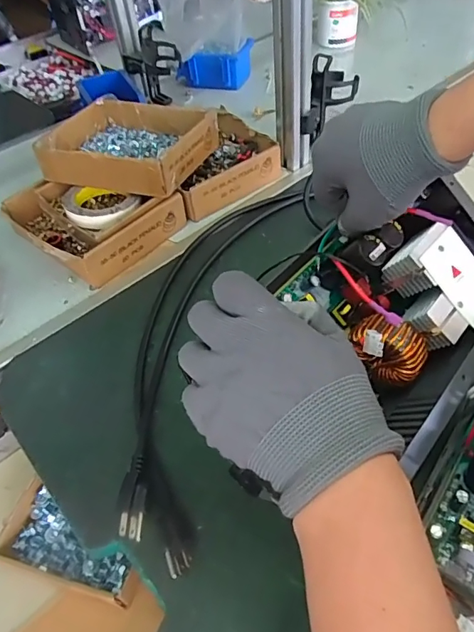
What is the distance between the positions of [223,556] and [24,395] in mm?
279

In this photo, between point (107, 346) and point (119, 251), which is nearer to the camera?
point (107, 346)

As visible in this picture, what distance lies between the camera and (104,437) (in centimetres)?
47.3

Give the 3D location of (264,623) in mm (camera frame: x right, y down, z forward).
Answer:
(21, 234, 358)

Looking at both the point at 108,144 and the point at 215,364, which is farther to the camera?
the point at 108,144

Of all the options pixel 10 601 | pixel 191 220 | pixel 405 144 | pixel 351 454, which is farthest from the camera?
pixel 191 220

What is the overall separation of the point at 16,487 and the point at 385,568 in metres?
0.467

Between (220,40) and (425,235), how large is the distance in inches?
30.29

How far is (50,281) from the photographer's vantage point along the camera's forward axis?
2.102 ft

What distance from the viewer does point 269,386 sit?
23.0 cm

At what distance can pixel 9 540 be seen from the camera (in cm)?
46.2

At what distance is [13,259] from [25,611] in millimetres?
451

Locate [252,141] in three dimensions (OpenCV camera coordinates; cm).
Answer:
(2.5, -28.4, 76.6)

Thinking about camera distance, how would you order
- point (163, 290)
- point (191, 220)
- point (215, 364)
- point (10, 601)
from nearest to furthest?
point (215, 364) < point (10, 601) < point (163, 290) < point (191, 220)

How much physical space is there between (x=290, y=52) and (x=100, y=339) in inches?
18.36

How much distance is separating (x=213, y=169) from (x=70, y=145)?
22.0 centimetres

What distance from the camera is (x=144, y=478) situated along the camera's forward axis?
408mm

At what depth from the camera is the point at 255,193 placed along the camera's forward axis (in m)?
0.718

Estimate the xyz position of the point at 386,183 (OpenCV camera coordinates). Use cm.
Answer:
(10.1, -9.0, 31.9)

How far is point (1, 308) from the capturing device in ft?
2.026

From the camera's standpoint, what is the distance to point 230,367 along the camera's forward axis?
240 millimetres

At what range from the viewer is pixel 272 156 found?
715 millimetres

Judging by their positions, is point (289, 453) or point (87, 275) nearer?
point (289, 453)
